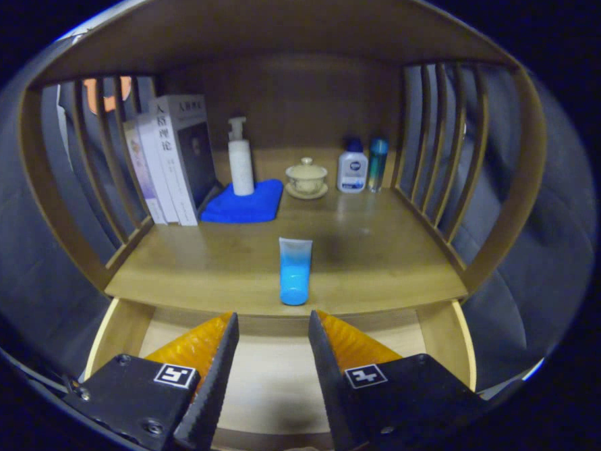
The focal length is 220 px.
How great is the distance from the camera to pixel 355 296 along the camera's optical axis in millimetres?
233

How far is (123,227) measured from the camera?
0.273 m

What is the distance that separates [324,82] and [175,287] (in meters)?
0.486

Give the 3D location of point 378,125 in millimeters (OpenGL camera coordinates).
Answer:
(173, 245, -402)

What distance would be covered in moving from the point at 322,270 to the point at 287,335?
0.144 m

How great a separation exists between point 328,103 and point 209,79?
0.256 meters

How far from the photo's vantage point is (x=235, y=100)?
0.358 metres

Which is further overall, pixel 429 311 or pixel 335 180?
pixel 335 180

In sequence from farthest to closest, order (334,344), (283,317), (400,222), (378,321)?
1. (400,222)
2. (378,321)
3. (283,317)
4. (334,344)

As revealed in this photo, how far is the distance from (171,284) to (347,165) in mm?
401

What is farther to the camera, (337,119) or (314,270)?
(337,119)

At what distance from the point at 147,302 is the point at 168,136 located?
275mm

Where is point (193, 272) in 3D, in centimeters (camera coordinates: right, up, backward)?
(-14.2, -7.3, -26.2)

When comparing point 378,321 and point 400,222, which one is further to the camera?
point 400,222

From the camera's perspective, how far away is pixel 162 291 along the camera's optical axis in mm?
227

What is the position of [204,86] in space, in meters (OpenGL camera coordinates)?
(-0.189, 0.336, -0.326)

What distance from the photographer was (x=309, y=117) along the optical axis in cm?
39.4

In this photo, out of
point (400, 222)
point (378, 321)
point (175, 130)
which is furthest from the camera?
point (400, 222)

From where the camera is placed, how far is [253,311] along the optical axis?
0.703 ft

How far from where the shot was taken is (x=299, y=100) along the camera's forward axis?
36.9 cm

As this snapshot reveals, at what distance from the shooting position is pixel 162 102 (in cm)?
21.9

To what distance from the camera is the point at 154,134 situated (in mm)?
250

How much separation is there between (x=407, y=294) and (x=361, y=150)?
0.329 meters
